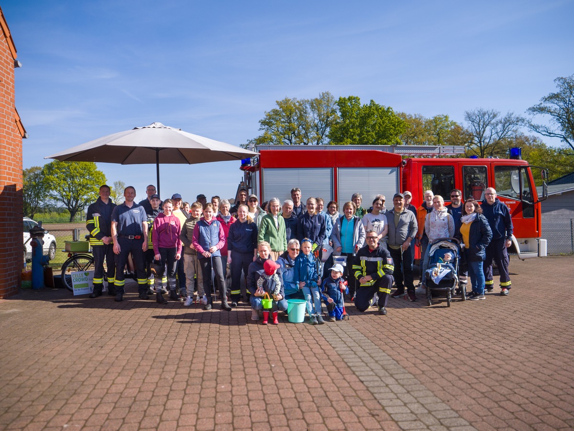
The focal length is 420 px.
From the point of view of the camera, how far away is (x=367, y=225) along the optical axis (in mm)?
8172

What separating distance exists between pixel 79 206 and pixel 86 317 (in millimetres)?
71029

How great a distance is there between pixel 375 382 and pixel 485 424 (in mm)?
1093

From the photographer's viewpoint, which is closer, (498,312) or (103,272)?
(498,312)

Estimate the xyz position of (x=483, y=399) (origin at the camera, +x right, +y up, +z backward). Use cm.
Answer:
(177, -166, -382)

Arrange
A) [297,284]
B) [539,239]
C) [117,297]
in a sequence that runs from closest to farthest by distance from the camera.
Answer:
[297,284], [117,297], [539,239]

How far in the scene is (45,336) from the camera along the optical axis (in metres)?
5.74

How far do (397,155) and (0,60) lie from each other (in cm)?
868

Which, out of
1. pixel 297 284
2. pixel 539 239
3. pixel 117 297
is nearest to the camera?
pixel 297 284

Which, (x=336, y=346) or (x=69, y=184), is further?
(x=69, y=184)

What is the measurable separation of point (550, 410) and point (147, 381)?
12.1ft

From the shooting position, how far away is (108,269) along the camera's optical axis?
325 inches

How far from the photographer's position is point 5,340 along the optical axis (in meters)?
5.56

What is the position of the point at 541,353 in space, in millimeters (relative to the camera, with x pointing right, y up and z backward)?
(3010, -1628, -5004)

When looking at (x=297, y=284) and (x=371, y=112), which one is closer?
(x=297, y=284)

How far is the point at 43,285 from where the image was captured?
9180 mm

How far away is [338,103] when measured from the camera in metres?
41.5

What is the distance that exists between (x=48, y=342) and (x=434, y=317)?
220 inches

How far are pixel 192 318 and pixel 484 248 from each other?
5400 millimetres

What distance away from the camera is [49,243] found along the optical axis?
16.0 m

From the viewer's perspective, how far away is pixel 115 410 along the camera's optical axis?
3.63m

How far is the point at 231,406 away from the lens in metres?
3.70

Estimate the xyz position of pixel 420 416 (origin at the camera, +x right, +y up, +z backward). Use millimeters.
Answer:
(1114, -1674, -3529)
